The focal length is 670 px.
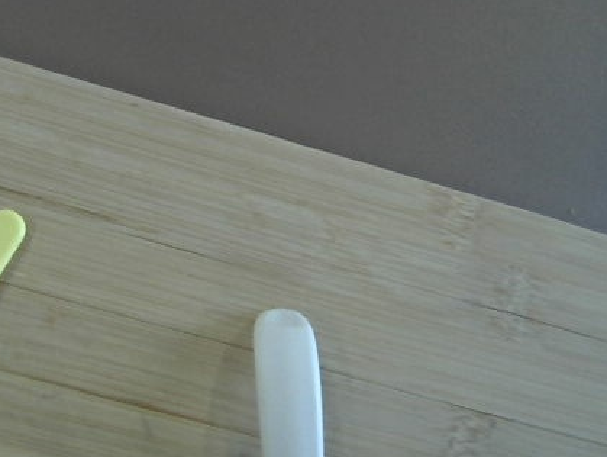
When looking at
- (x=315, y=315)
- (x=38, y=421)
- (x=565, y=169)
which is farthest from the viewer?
(x=565, y=169)

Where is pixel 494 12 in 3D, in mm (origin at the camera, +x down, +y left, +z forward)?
(-75, -66, 239)

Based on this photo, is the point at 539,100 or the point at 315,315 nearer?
the point at 315,315

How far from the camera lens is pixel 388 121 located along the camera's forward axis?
0.222 metres

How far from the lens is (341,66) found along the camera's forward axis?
222 millimetres

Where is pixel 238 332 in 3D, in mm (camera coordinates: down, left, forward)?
(28, 18, 184)

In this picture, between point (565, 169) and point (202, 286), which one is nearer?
point (202, 286)

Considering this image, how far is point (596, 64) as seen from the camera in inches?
9.61

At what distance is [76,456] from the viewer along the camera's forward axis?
0.169m

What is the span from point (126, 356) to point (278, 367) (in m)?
0.040

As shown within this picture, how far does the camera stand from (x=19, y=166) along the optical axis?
17.8 centimetres

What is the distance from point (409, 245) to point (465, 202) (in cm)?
2.3

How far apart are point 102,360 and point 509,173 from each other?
0.466ft

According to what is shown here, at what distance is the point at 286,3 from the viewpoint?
0.222 meters

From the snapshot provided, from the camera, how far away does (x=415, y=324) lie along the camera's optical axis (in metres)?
0.196

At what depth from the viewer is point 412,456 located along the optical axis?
0.620 ft

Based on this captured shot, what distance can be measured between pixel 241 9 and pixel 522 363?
13.9cm

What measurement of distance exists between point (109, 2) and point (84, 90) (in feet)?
0.129

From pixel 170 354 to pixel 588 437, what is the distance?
122 millimetres

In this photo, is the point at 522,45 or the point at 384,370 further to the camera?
the point at 522,45

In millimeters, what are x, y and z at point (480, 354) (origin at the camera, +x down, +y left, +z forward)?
(36, -50, 199)

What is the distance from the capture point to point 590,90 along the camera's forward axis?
9.51 inches

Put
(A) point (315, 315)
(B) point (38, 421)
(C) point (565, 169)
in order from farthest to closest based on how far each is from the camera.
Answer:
1. (C) point (565, 169)
2. (A) point (315, 315)
3. (B) point (38, 421)
